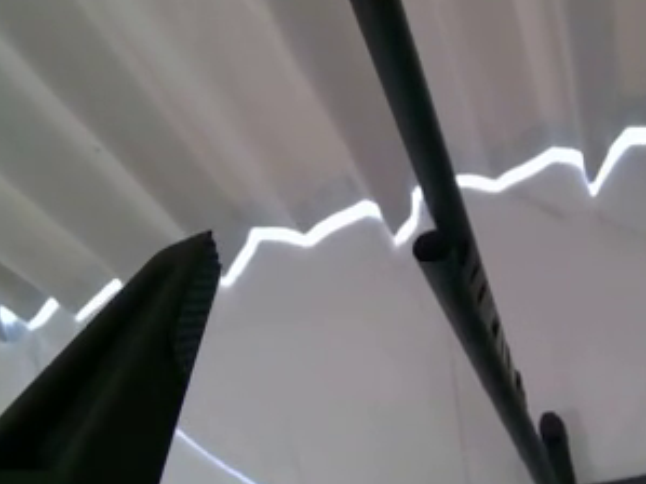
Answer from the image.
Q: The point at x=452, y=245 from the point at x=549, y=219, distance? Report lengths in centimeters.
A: ~92.3 cm
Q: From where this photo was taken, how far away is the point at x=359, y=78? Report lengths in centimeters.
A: I'd estimate 117.1 cm.
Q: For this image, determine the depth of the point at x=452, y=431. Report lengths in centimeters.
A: Somewhere near 111.9 cm.
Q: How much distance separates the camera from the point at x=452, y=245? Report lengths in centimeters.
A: Somewhere near 42.2 cm.
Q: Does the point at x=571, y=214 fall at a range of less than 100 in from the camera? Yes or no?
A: Yes.
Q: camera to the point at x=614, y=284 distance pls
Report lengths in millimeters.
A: Approximately 1155 mm.
